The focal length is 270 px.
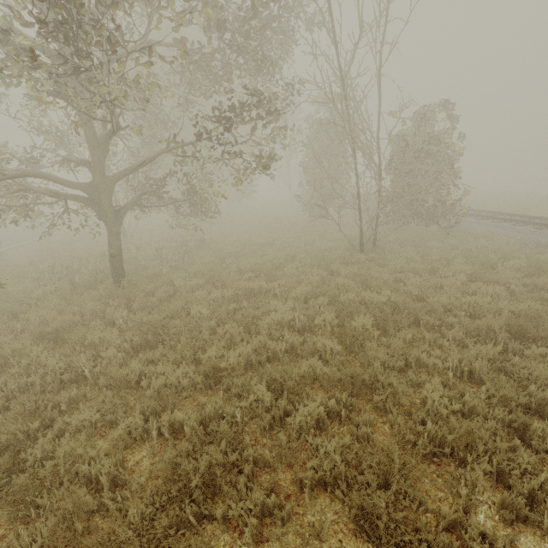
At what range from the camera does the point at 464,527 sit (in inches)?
105

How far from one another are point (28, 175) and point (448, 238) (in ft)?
47.9

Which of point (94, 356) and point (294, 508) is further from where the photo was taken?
point (94, 356)

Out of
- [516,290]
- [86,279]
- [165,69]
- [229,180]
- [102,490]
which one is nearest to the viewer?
[102,490]

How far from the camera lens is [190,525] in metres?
2.84

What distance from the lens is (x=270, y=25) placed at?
832cm

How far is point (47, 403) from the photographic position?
4363mm

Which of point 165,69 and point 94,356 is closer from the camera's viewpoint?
point 94,356

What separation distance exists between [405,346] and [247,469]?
3.41 metres

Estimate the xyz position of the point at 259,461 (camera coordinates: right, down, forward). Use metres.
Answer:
(-0.18, 2.34, 3.40)

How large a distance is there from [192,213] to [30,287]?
6170 millimetres

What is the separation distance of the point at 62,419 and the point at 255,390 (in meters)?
2.93

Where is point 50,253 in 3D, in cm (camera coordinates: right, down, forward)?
(-1057, -95, 1294)

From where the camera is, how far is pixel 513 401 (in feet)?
12.1

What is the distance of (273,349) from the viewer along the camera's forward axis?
537 centimetres

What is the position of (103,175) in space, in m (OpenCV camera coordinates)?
(-4.86, -2.79, 7.79)

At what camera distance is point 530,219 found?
14.0 meters

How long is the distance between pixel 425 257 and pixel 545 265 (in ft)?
10.4

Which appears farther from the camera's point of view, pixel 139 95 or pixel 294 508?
pixel 139 95

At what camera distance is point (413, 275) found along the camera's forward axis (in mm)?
8859

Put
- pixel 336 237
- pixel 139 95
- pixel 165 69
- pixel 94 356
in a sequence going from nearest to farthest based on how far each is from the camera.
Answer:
pixel 94 356 < pixel 139 95 < pixel 336 237 < pixel 165 69

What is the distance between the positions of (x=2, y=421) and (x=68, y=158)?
7223 mm

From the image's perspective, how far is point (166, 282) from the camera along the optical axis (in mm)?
8648
